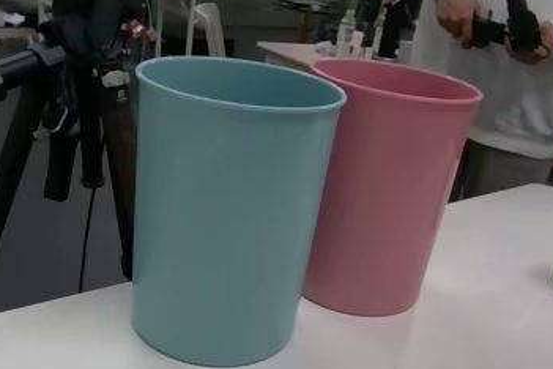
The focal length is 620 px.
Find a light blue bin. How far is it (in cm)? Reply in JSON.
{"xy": [229, 183], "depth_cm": 40.2}
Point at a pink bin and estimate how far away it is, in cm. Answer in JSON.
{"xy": [394, 158], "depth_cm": 50.3}
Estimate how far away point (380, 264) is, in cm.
55.6
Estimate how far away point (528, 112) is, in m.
1.126
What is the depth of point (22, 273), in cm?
189.3
